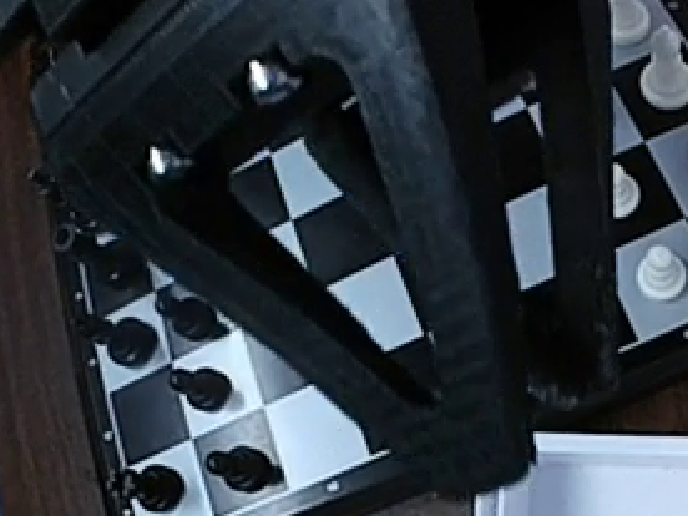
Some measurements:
Quick one: the spot at pixel (x=76, y=145) or the spot at pixel (x=547, y=320), which is farther out from the camera? Use a full sentence.
=> Between the spot at pixel (x=76, y=145) and the spot at pixel (x=547, y=320), the one that lies farther from the camera is the spot at pixel (x=547, y=320).
Let me know whether the spot at pixel (x=41, y=1) is farther from the camera than 0.073 m.
=> Yes.
the depth at the spot at pixel (x=609, y=220)? Round it. Use a full sentence.
=> Seen from the camera, the spot at pixel (x=609, y=220) lies at a depth of 0.14 m.
Measure how far the spot at pixel (x=76, y=145) and the spot at pixel (x=549, y=479) are from each other. Round it. Use a full sentence.
=> The direct distance between the spot at pixel (x=76, y=145) and the spot at pixel (x=549, y=479) works out to 0.20 m.
Which one is deeper in the image, the spot at pixel (x=420, y=250) or the spot at pixel (x=549, y=479)? Use a full sentence.
=> Given the spot at pixel (x=549, y=479) and the spot at pixel (x=420, y=250), the farther one from the lens is the spot at pixel (x=549, y=479).
depth of the spot at pixel (x=554, y=447)
Round it. Use a full sentence.
=> The range from the camera to the spot at pixel (x=554, y=447) is 0.25 m.
